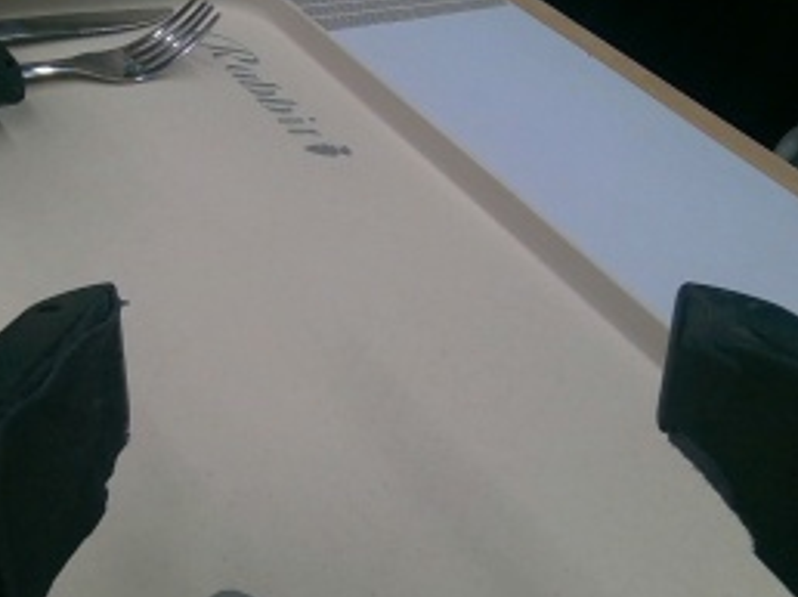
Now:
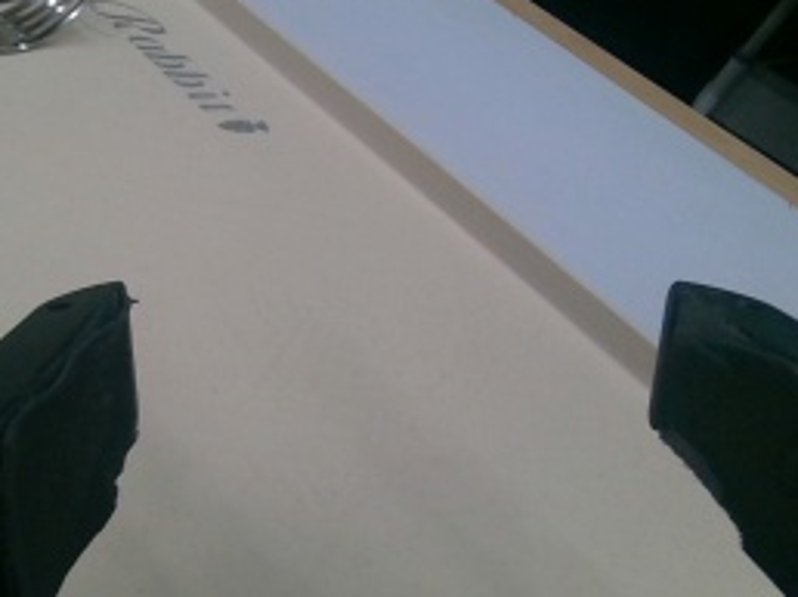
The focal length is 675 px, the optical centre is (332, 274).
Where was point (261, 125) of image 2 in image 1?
[344, 149]
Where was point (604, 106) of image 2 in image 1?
[678, 145]
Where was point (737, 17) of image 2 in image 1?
out of view
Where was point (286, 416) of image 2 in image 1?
[361, 415]
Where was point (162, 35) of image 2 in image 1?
[256, 65]
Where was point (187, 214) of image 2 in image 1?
[275, 228]
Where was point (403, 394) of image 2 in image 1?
[472, 405]
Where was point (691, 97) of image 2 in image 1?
[772, 142]
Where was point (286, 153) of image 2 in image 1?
[367, 176]
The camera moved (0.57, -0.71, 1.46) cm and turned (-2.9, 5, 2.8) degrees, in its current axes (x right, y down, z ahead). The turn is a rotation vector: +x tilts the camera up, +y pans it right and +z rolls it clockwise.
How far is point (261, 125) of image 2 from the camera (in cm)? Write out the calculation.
Same point in image 1: (344, 149)
Lens distortion: small
Without the rotation = (344, 149) rotated by (2.9, -5, -2.8) degrees = (278, 114)
Disparity in x = 278 − 261 = 17 px
Pixels from centre = 278 − 332 = -54 px
Depth = (focal length × move right − pixels from centre × move ahead) ÷ disparity = (675 × 0.57 − (-54) × 1.46) ÷ 17 = (384.75 − (-78.84)) ÷ 17 = 463.59 ÷ 17 = 27.3 cm
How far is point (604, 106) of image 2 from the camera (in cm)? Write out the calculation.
Same point in image 1: (678, 145)
Lens distortion: small
Without the rotation = (678, 145) rotated by (2.9, -5, -2.8) degrees = (603, 100)
Disparity in y = 100 − 106 = -6 px, too small to triangulate
Depth by eye ≈ 38.3 cm
